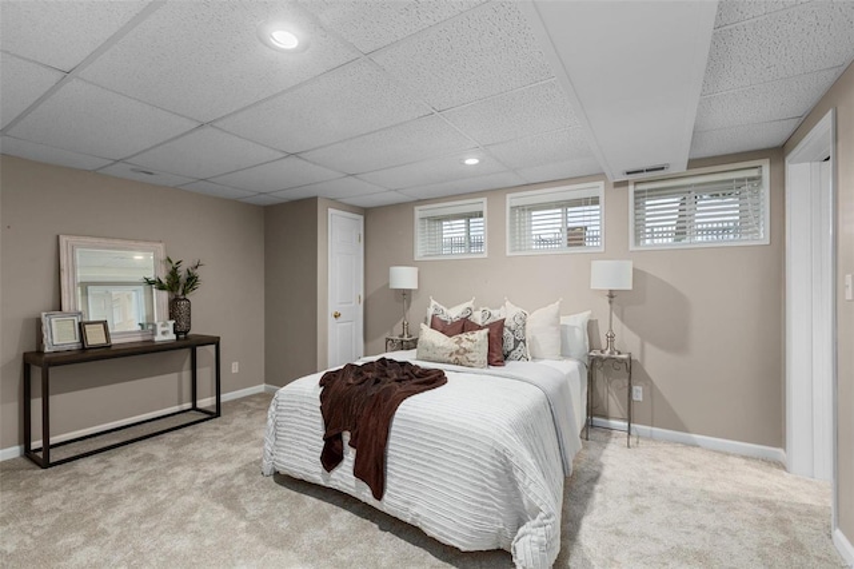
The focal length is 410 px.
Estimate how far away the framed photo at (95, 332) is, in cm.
345.5
